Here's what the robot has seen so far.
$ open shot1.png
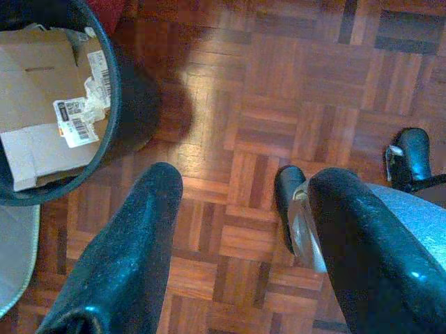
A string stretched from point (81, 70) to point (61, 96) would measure 57 millimeters.
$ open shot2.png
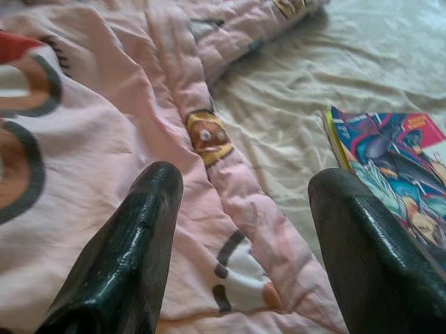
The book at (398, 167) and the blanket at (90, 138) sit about 319 millimeters from each other.
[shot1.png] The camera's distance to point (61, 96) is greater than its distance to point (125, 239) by 424 millimeters.
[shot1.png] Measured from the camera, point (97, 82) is 494 millimeters away.
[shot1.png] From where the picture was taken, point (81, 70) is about 484 millimeters away.
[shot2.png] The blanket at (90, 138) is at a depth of 239 millimeters.
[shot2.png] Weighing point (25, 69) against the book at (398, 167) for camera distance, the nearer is point (25, 69).
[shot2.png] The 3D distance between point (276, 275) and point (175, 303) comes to 81 millimeters.
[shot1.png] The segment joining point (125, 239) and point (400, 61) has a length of 700 millimeters.
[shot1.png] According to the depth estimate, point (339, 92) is 605 millimeters from the camera.
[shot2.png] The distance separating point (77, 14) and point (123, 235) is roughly 341 millimeters.
